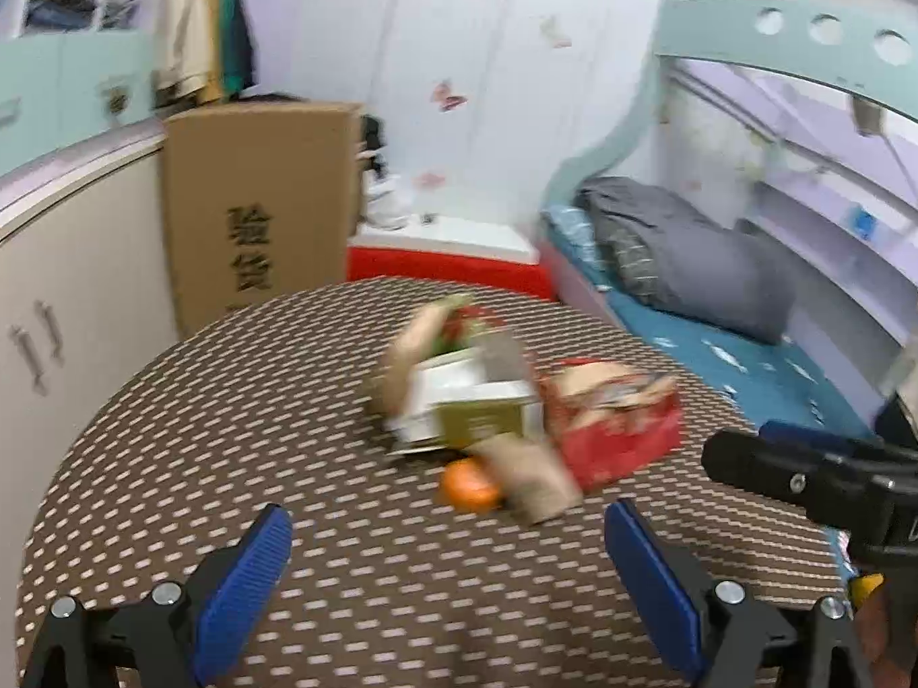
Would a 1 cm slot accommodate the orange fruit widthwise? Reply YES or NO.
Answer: NO
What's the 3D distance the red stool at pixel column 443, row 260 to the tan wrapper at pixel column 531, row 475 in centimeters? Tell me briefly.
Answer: Estimated: 122.5 cm.
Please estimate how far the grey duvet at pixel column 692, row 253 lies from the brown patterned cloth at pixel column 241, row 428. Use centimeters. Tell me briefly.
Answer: Roughly 138.1 cm in a straight line.
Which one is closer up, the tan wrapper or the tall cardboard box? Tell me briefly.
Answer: The tan wrapper.
